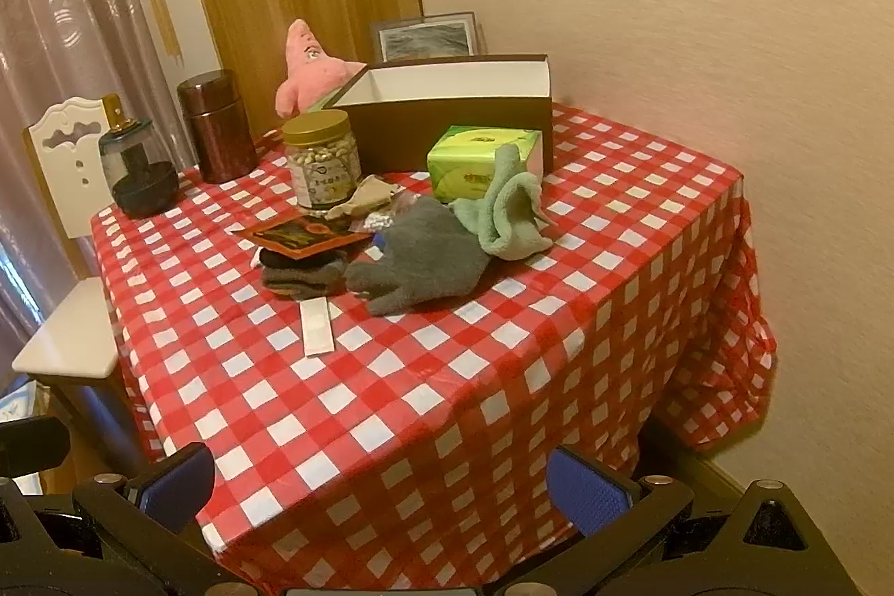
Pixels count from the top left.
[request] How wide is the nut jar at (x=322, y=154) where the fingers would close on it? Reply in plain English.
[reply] 3.8 in, roughly.
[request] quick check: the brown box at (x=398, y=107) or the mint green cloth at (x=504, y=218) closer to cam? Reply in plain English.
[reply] The mint green cloth is nearer.
